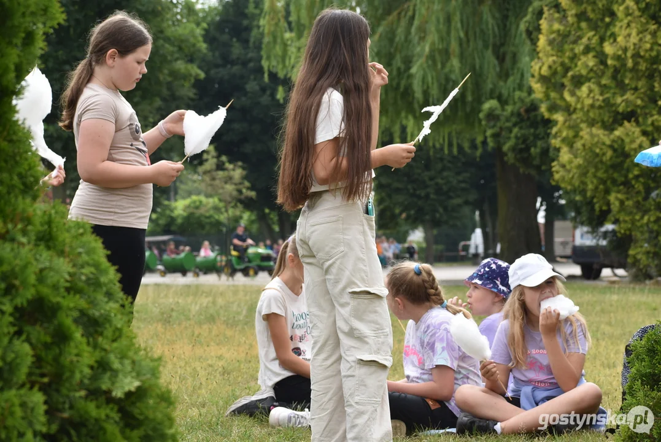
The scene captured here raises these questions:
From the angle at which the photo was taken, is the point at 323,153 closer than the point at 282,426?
Yes

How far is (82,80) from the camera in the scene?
357cm

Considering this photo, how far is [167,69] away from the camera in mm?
23047

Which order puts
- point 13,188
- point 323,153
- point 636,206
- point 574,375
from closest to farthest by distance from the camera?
point 13,188
point 323,153
point 574,375
point 636,206

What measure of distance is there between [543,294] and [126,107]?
7.51 feet

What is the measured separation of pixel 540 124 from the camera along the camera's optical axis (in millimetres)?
18578

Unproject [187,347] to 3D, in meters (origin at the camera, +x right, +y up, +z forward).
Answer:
(-1.37, -1.21, 7.91)

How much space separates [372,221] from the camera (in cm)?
340

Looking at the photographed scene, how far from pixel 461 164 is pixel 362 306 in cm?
3669

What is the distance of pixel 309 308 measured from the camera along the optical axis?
3525 mm

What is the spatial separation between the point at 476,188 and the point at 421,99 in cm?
2572

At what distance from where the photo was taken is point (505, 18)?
60.3 ft

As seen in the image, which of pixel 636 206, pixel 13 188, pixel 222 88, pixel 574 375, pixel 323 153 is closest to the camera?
pixel 13 188

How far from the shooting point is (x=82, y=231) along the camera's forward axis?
2039mm

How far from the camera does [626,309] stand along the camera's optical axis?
454 inches

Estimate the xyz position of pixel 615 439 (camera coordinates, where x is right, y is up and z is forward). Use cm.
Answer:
(104, -80, 302)

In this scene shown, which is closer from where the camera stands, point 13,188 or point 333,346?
point 13,188

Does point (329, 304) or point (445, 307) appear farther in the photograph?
point (445, 307)

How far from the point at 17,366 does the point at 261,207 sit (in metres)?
39.5

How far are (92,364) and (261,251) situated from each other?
26.4m

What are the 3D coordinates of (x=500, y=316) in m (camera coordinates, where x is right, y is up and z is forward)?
(1.01, -0.56, 4.88)

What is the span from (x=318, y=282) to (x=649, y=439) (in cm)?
139

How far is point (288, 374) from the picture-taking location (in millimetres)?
4941
